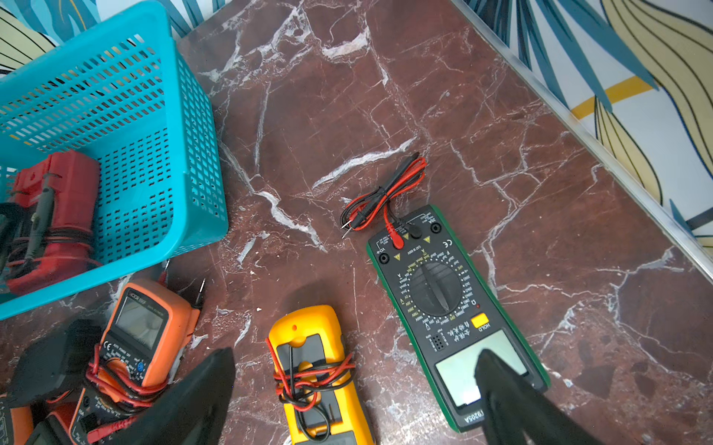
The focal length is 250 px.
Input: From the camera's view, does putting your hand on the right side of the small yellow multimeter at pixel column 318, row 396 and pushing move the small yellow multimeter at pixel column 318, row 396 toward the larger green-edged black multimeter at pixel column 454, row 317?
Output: no
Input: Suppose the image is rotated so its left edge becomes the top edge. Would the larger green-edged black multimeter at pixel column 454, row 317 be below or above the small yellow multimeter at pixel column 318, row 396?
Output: below
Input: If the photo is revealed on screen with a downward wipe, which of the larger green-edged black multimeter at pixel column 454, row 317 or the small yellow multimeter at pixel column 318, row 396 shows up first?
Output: the larger green-edged black multimeter
